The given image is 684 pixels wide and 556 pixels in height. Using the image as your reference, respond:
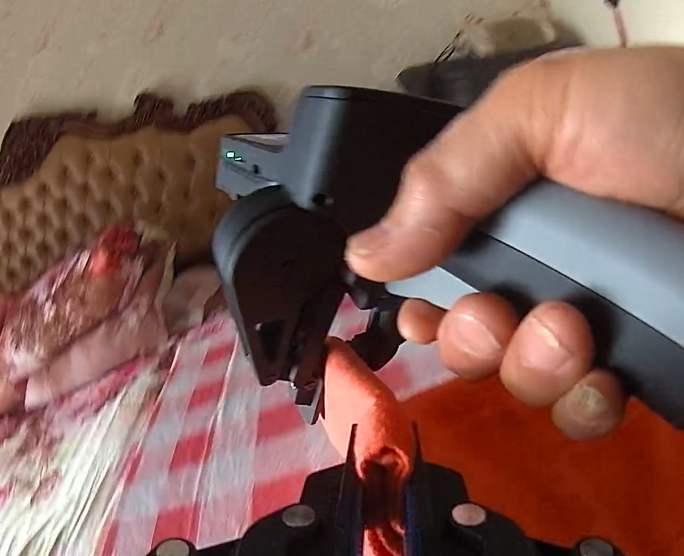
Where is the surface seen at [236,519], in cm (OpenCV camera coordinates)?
(-9.7, 20.3, 30.1)

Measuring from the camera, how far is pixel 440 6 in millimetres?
1436

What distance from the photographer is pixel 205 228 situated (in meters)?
1.569

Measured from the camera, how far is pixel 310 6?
1409mm

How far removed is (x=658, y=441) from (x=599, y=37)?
5.450 ft

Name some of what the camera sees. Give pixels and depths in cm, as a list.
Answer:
- orange pants [589,464]: 21.8 cm
- tufted headboard [109,178]: 146.4 cm

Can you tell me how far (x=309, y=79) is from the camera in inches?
59.57

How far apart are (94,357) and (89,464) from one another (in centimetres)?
46.7

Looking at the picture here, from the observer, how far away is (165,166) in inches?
58.17

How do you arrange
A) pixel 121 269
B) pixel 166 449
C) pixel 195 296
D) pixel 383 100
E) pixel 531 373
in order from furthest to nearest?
pixel 195 296, pixel 121 269, pixel 166 449, pixel 383 100, pixel 531 373

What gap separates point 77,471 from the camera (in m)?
0.679

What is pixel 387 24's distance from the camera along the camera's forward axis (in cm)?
145.8

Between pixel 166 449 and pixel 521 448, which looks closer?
pixel 521 448

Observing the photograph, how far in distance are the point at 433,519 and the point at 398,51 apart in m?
1.746

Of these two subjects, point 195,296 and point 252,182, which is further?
point 195,296

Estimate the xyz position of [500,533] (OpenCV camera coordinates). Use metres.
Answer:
(0.031, 0.051, 0.066)

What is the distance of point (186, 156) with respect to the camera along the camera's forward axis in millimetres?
1475

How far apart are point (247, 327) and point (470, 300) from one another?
89 millimetres
